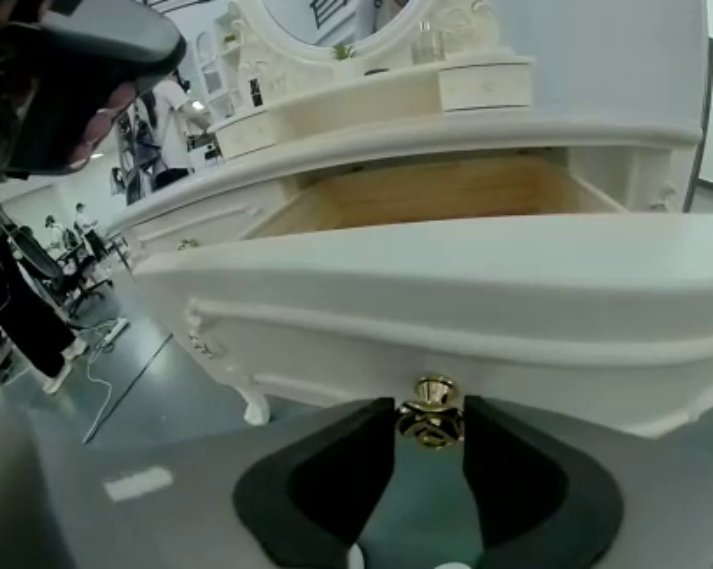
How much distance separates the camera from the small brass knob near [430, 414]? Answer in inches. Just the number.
3.9
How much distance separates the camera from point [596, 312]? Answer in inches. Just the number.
2.5
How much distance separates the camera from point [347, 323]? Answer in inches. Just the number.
4.3
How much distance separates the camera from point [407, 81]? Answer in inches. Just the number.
16.5
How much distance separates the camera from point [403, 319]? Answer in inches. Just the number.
3.9
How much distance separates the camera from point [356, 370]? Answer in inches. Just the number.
4.8
